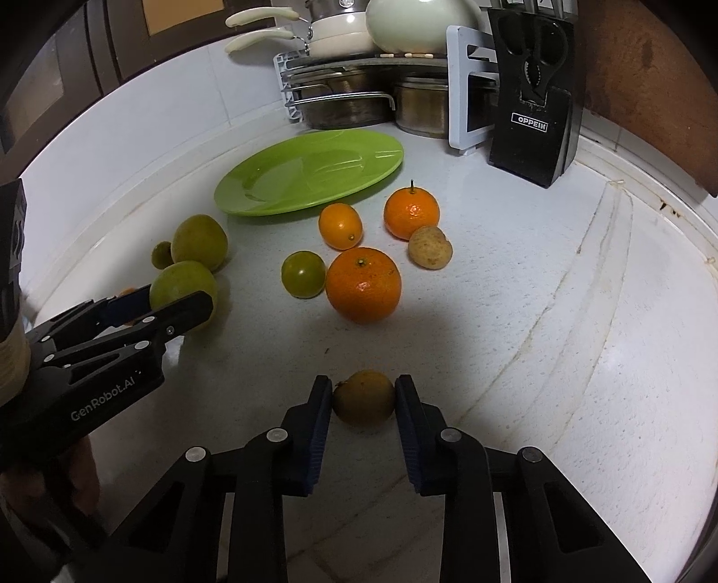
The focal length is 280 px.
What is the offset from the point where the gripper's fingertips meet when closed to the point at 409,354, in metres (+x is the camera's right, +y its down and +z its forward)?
(0.024, -0.011, 0.018)

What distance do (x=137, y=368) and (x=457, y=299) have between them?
17.2cm

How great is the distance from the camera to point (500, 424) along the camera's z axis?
117 millimetres

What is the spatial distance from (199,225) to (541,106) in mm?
342

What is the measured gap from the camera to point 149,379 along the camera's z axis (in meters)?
0.085

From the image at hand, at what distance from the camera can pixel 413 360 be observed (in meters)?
0.145

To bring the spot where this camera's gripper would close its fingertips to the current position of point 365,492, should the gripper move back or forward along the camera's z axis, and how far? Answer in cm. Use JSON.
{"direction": "back", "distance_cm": 2.3}

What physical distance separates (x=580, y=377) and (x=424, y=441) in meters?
0.118

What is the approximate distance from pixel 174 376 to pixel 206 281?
70 mm

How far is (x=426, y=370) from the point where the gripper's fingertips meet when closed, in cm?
3.4

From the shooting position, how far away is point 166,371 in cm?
15.6

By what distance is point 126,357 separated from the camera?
76 millimetres

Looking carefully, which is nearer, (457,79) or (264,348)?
(264,348)

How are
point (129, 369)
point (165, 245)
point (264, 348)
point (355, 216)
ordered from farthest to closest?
point (165, 245), point (355, 216), point (264, 348), point (129, 369)

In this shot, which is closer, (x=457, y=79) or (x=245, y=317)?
(x=245, y=317)

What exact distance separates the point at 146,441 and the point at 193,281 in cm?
11.3

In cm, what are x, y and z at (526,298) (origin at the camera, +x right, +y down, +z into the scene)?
(10.7, -0.7, 15.9)

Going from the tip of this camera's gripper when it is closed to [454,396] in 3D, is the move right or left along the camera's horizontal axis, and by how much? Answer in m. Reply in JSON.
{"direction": "right", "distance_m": 0.045}

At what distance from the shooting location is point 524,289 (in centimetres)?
16.3

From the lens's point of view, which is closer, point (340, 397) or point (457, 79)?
point (340, 397)

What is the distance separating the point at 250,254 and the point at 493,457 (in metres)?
0.220

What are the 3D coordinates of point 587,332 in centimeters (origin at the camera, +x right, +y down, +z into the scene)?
(14.7, 1.5, 13.7)

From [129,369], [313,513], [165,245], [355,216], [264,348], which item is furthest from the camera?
[165,245]

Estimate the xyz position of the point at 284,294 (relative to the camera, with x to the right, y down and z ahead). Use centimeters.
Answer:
(-5.4, -0.9, 18.4)

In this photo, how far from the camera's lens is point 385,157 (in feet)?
0.890

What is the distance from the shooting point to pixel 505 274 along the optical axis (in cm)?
17.2

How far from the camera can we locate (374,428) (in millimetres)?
125
